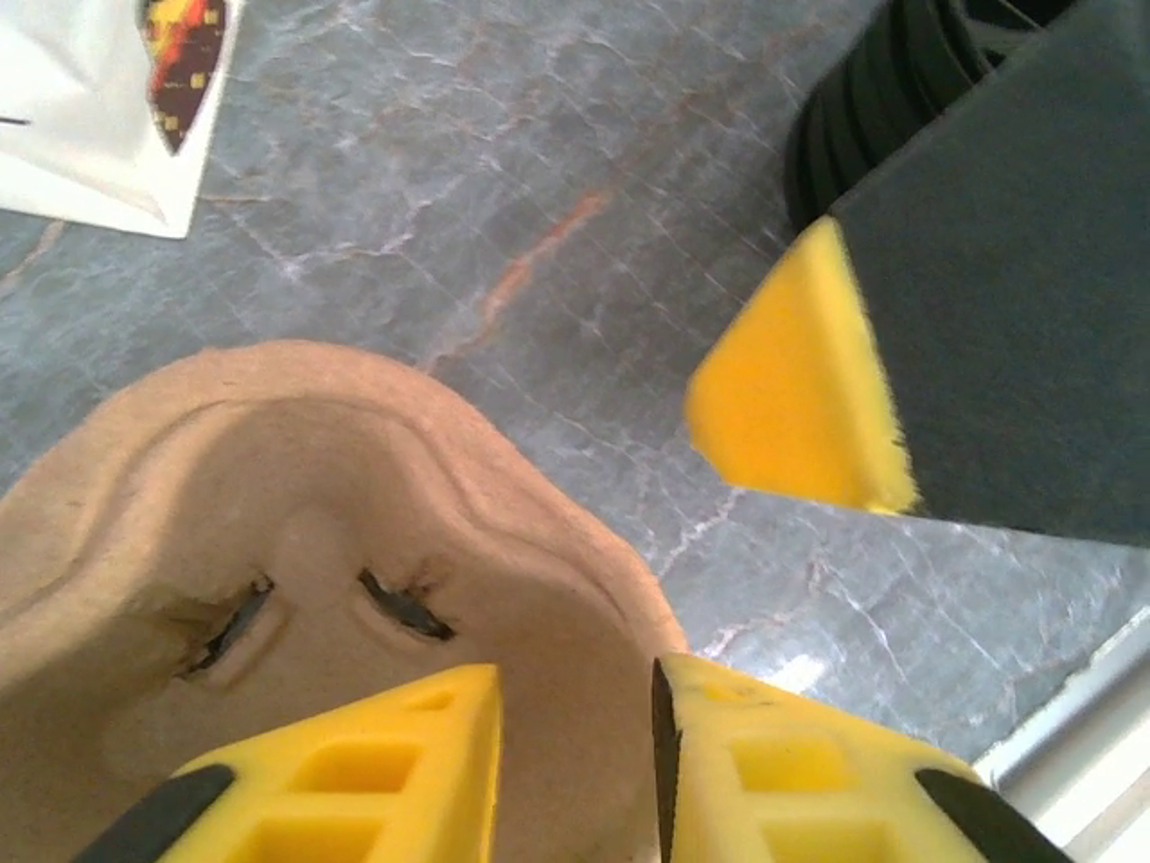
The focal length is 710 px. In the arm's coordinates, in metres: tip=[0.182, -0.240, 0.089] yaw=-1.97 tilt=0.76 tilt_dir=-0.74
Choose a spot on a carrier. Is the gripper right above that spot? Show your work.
Carrier: at (324, 486)
Spot straight below the gripper: (480, 661)
Error right in the image ≈ -0.034 m
Error up in the image ≈ 0.030 m
Image right, in the arm's axes = (cos(yaw), sin(yaw)) = (cos(-1.97), sin(-1.97)) = (-0.389, -0.921)
Image up, in the arm's axes = (-sin(yaw), cos(yaw)) = (0.921, -0.389)
Move = error right × image right + error up × image up = -0.034 × (-0.389, -0.921) + 0.030 × (0.921, -0.389) = (0.041, 0.020) m
New position = tip + move = (0.182, -0.240) + (0.041, 0.020) = (0.223, -0.220) m
Distance to move = √(0.041² + 0.020²) = 0.046 m
Lined up (within 0.02 m)? 0.046 ≥ 0.02, so no
